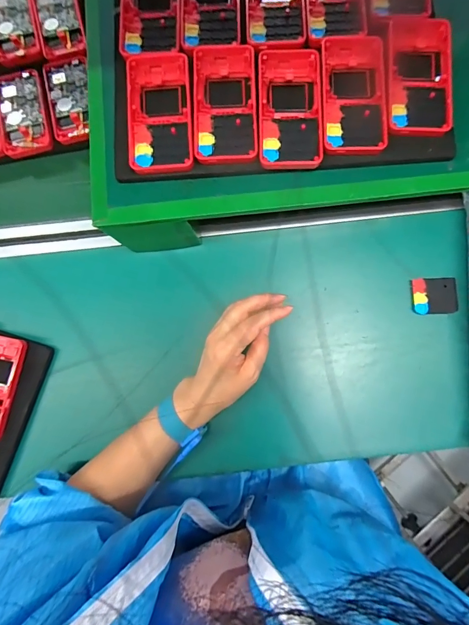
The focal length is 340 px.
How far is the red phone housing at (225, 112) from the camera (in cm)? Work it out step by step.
Endpoints: (224, 45), (227, 164)
Physical size: about 12.0 cm
Apparent size = sqrt((227 - 224)^2 + (164 - 45)^2) = 119 px
Depth = focal length * physical size / apparent size = 340 * 12.0 / 119 = 34.3 cm
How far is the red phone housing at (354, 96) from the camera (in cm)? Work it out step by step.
Endpoints: (350, 36), (357, 155)
Physical size: about 12.0 cm
Apparent size = sqrt((357 - 350)^2 + (155 - 36)^2) = 119 px
Depth = focal length * physical size / apparent size = 340 * 12.0 / 119 = 34.3 cm
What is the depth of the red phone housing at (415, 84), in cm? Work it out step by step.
Endpoints: (417, 18), (420, 136)
Physical size: about 12.0 cm
Apparent size = sqrt((420 - 417)^2 + (136 - 18)^2) = 118 px
Depth = focal length * physical size / apparent size = 340 * 12.0 / 118 = 34.6 cm
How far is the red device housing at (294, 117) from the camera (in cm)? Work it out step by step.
Endpoints: (289, 49), (291, 169)
Physical size: about 12.2 cm
Apparent size = sqrt((291 - 289)^2 + (169 - 49)^2) = 120 px
Depth = focal length * physical size / apparent size = 340 * 12.2 / 120 = 34.6 cm
